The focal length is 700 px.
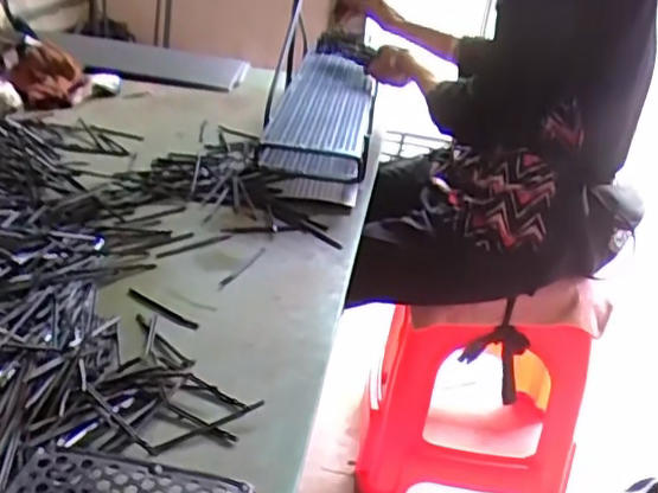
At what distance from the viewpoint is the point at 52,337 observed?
64.4 cm

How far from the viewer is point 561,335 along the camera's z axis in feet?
3.69

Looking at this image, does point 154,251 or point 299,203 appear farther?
point 299,203

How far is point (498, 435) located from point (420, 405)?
0.37 meters

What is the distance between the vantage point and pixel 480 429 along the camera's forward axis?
1561mm

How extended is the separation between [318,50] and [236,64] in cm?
20.8

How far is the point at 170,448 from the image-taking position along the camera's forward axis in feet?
1.91

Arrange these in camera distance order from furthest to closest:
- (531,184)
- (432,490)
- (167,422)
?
(432,490) > (531,184) > (167,422)

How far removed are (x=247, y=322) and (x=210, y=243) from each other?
20.0 cm

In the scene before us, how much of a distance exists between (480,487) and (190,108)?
90.2 centimetres

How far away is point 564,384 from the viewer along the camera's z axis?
1194 mm

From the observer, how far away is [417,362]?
4.028ft

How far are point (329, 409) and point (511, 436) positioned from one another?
41.6 centimetres

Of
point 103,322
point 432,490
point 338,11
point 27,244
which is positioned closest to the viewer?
point 103,322

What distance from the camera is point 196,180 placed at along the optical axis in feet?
3.44

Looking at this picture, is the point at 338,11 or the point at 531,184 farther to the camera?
the point at 338,11

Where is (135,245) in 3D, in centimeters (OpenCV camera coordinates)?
(-23.8, -0.1, 86.2)

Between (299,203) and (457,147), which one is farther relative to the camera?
(457,147)

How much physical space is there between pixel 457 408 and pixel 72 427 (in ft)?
3.95

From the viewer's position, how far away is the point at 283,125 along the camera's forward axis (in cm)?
138.5

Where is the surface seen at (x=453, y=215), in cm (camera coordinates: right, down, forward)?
(18.9, -4.8, 106.0)

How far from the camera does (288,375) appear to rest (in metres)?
0.68

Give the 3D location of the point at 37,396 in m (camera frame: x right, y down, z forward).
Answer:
(-0.243, 0.125, 0.584)
